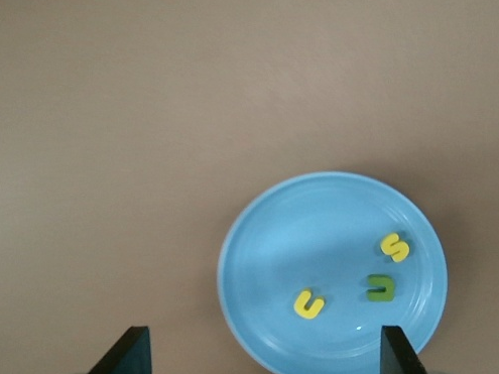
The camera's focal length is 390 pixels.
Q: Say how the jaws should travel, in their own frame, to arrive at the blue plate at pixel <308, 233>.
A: Right 26mm, up 4mm, forward 190mm
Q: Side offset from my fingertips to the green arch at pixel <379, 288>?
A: Right 90mm
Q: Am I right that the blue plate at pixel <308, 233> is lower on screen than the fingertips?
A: Nope
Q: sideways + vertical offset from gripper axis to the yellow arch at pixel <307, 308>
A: Right 25mm, down 67mm
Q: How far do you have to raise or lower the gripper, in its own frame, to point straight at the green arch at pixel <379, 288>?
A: Down 47mm
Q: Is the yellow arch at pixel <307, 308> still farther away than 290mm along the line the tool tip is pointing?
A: Nope
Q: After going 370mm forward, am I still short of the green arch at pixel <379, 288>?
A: Nope
